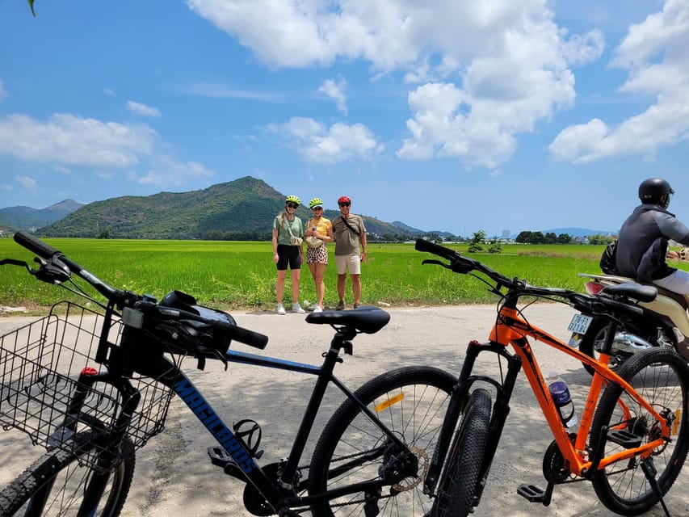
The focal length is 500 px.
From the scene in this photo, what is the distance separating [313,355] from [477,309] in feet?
14.9

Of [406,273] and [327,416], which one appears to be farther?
[406,273]

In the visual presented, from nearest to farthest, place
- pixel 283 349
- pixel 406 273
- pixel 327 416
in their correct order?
1. pixel 327 416
2. pixel 283 349
3. pixel 406 273

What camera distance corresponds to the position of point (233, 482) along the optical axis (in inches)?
108

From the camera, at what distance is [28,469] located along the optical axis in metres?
1.69

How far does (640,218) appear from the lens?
443 centimetres

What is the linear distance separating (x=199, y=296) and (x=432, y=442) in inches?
305

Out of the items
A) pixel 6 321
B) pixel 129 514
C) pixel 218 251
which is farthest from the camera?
pixel 218 251

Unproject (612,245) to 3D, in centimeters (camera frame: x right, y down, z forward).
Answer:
(271, -13, 503)

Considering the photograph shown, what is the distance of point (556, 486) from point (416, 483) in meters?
1.10

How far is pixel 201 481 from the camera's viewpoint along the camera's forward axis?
2711 mm

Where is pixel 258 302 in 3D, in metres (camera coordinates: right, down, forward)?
(-1.48, 0.76, 8.63)

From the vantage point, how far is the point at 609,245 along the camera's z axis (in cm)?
493

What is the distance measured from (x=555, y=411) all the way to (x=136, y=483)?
216cm

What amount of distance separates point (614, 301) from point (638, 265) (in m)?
2.70

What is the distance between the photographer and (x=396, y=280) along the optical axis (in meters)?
13.3

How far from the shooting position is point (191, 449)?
308 cm

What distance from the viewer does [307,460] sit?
9.36ft

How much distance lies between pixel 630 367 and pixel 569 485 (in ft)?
2.77

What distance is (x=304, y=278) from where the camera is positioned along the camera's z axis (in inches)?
534

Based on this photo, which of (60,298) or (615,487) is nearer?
(615,487)

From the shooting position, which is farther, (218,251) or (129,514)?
(218,251)

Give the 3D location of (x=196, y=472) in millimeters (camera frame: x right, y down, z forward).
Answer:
(-832, 1207, 2803)
